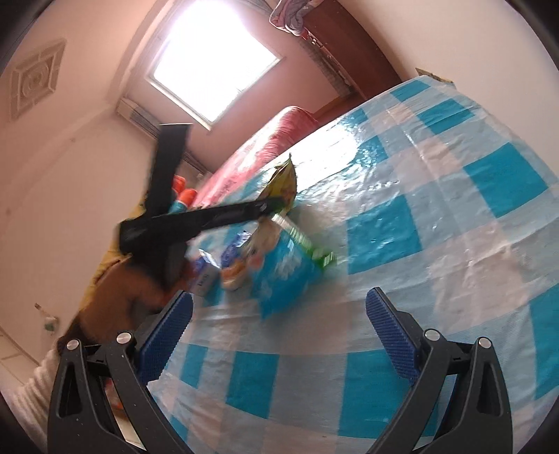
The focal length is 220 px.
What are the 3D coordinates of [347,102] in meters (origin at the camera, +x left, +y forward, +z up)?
(-0.728, 2.014, 1.431)

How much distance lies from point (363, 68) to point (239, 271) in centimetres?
151.9

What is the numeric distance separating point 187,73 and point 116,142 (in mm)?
1456

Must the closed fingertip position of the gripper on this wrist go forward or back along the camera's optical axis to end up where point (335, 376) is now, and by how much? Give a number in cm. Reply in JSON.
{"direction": "back", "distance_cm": 2.2}

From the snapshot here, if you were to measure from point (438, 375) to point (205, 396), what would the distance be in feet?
0.724

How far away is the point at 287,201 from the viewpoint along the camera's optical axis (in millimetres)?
260

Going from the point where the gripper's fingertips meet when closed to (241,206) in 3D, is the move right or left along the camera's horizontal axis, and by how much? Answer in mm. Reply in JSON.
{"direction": "left", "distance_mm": 34}

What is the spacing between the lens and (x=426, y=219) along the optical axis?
0.409ft

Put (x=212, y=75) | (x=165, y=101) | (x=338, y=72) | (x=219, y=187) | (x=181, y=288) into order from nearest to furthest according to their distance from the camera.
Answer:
(x=181, y=288) < (x=219, y=187) < (x=338, y=72) < (x=212, y=75) < (x=165, y=101)

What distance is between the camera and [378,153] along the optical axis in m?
0.203

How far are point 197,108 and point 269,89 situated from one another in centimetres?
111.6

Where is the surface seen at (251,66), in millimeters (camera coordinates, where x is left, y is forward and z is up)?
(378, 2052, 2026)

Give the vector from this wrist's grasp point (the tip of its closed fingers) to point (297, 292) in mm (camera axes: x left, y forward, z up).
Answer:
(-12, 42, -14)

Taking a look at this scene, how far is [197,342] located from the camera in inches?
9.28

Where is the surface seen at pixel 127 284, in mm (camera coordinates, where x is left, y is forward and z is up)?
(137, 151, -47)

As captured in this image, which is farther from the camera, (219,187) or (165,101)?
(165,101)

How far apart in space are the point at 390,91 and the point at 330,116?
214.6 cm

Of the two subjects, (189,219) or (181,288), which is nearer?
(189,219)

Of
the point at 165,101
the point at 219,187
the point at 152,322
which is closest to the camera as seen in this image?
the point at 152,322

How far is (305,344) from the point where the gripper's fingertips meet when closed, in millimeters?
49

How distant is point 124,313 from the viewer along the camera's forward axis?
0.147m

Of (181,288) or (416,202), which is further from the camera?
(181,288)

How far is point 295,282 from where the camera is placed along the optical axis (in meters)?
0.167

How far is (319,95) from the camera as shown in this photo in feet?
7.151

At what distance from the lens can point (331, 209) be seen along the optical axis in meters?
0.208

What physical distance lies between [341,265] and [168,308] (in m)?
0.123

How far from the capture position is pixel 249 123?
258.3 cm
